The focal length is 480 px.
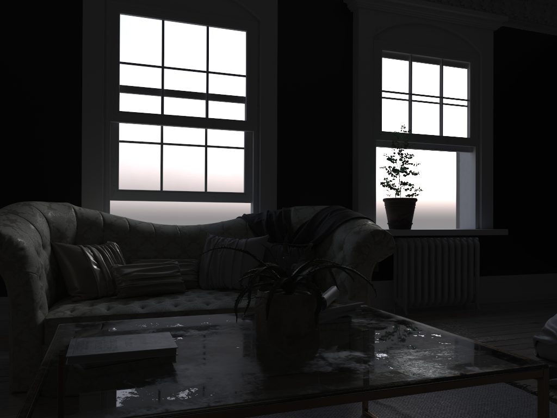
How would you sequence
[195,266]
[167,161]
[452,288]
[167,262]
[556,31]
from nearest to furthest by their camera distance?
[167,262], [195,266], [167,161], [452,288], [556,31]

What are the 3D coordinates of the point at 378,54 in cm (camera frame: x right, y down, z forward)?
(111, -182, 534)

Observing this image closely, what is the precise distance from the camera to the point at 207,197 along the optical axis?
4.75m

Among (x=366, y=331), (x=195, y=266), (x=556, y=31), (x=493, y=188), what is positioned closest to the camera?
(x=366, y=331)

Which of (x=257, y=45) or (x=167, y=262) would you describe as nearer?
(x=167, y=262)

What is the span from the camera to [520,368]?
56.0 inches

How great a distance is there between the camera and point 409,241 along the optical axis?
519cm

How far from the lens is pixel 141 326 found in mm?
1960

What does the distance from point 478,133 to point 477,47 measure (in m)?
1.01

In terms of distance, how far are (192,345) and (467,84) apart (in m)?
5.27

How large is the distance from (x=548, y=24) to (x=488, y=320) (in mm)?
4077

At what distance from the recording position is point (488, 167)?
19.1 ft

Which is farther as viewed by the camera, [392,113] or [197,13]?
[392,113]

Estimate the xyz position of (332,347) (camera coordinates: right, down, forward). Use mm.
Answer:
(182, 438, 1642)

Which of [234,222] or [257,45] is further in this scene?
[257,45]

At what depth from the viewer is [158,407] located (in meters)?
1.11

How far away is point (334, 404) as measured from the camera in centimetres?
122

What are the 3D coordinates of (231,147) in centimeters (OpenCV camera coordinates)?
(-47, -72, 485)

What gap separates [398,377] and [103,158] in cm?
371

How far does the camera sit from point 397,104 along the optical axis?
545 cm

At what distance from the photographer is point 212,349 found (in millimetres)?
1607

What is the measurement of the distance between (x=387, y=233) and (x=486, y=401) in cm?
131

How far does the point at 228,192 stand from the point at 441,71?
294 cm
